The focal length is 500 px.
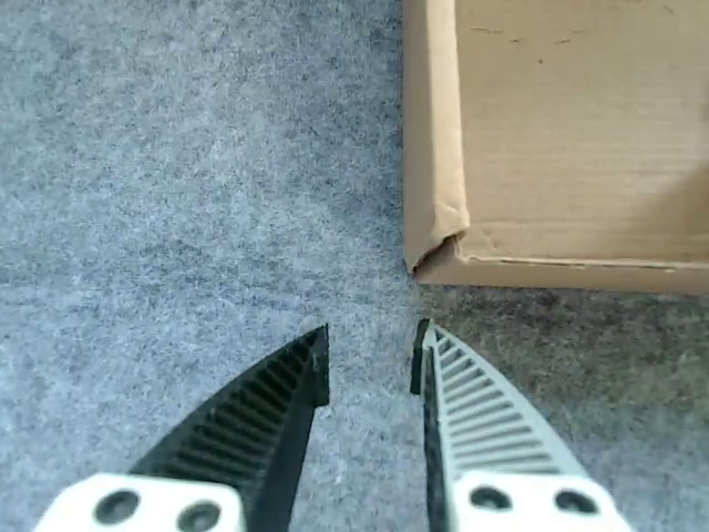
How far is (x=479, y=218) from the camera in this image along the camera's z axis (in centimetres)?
15.8

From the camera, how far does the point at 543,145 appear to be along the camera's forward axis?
6.33 inches

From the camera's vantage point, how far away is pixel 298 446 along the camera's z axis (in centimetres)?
10.7

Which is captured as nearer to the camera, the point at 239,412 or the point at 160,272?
the point at 239,412

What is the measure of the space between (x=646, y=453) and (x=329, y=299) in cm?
10.6

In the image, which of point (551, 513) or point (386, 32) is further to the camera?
point (386, 32)

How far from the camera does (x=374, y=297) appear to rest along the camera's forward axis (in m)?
0.16

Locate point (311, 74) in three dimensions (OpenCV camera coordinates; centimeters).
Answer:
(-1.4, -6.3, 16.6)

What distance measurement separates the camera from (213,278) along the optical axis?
15.9 centimetres

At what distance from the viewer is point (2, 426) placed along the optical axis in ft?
0.50

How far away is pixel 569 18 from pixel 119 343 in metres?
0.18

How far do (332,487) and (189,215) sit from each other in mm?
95

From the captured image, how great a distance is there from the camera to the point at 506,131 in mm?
162

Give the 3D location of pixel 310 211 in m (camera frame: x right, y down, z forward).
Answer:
(-0.014, -0.018, 0.161)

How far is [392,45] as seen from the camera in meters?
0.17

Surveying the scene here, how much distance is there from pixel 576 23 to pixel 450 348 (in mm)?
120

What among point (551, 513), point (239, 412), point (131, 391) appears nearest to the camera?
point (551, 513)

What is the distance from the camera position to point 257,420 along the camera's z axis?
0.310 feet

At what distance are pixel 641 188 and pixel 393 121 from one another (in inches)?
3.21

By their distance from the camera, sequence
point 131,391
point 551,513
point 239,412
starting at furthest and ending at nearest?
1. point 131,391
2. point 239,412
3. point 551,513

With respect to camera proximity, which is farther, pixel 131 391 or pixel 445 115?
pixel 131 391

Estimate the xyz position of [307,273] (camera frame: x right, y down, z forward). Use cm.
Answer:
(-1.5, 0.2, 15.9)

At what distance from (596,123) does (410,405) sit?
0.353 feet
